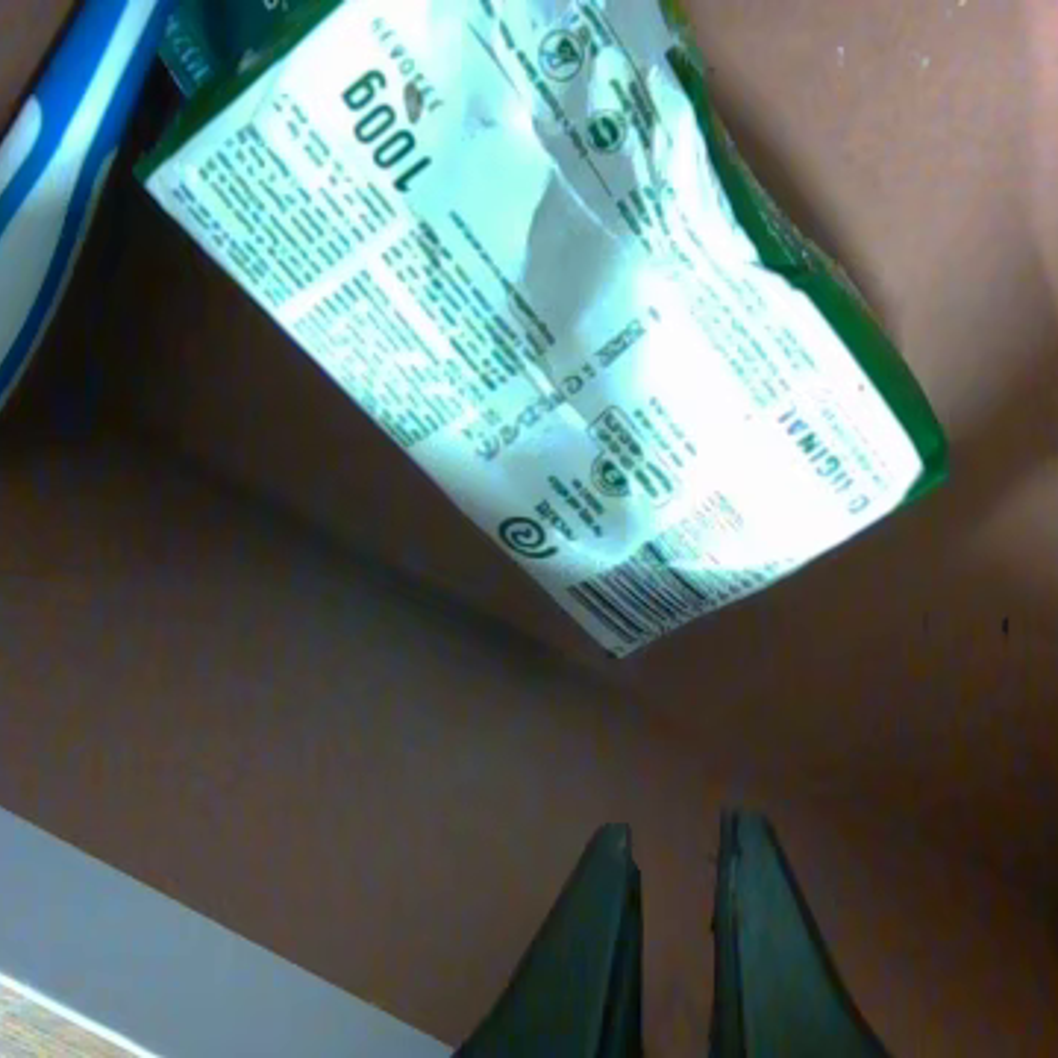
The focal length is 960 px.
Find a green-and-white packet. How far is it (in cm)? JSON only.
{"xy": [456, 180], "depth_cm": 9.8}
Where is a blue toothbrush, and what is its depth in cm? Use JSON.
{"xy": [13, 248], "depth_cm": 11.6}
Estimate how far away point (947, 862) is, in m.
0.161
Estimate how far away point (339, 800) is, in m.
0.108
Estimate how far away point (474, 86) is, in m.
0.093
